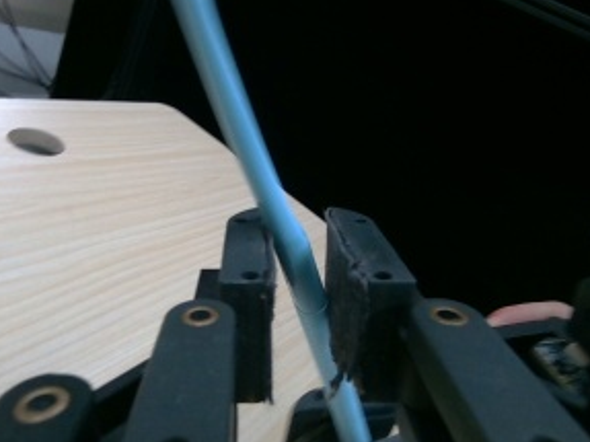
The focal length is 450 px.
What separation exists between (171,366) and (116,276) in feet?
0.906

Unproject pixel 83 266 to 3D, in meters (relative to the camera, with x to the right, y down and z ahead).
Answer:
(-0.148, 0.032, 0.302)

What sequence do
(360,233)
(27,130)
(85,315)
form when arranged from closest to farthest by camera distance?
(360,233)
(85,315)
(27,130)

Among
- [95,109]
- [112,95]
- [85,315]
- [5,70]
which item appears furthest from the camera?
[5,70]

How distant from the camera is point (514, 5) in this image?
0.808 metres

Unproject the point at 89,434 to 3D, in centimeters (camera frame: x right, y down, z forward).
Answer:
(-2.6, 2.7, 5.4)

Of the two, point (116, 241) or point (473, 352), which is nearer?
point (473, 352)

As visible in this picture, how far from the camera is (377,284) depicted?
0.076 m

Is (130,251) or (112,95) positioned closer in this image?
(130,251)

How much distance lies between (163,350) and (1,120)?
0.439 meters

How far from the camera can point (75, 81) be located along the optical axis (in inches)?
54.02

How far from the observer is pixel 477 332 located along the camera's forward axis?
0.069 m

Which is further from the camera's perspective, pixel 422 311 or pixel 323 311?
pixel 323 311

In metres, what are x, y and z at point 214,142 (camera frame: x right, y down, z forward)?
(-0.108, -0.104, 0.589)

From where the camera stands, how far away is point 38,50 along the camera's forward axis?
5.300ft

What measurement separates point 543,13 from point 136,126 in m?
0.711

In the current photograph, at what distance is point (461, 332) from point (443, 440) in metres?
0.017

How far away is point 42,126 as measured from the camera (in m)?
0.423

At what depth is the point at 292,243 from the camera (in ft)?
0.321

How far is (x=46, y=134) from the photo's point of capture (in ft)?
1.362

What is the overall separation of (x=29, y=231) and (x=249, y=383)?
0.944 ft

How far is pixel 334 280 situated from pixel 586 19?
889 mm

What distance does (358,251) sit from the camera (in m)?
0.088
